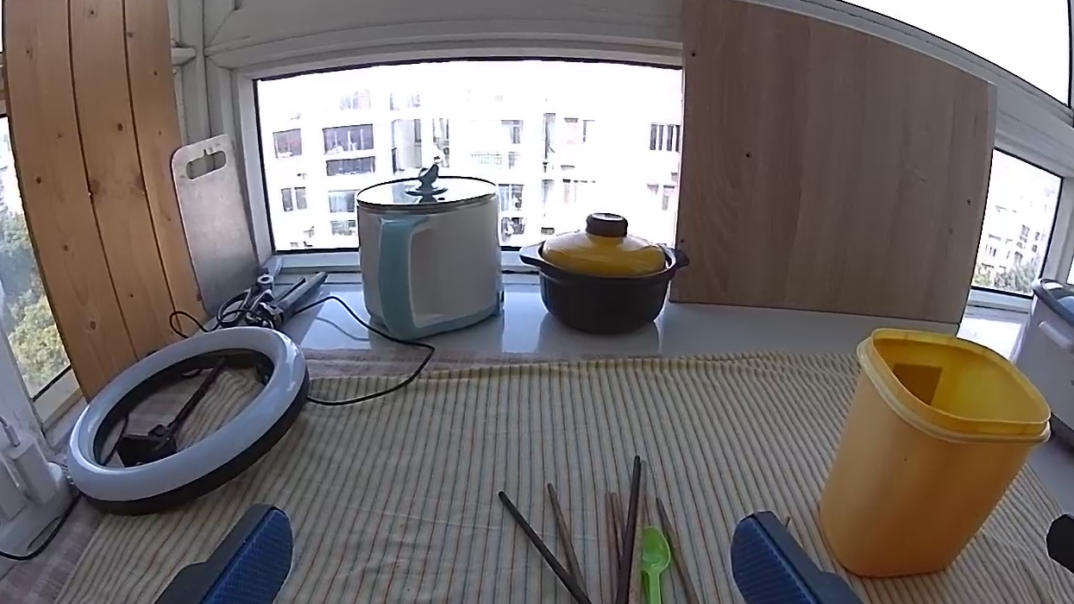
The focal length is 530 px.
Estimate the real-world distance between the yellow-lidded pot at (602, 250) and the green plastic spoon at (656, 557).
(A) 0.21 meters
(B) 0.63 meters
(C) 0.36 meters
(C) 0.36 meters
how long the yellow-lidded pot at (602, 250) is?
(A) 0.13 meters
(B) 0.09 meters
(A) 0.13 meters
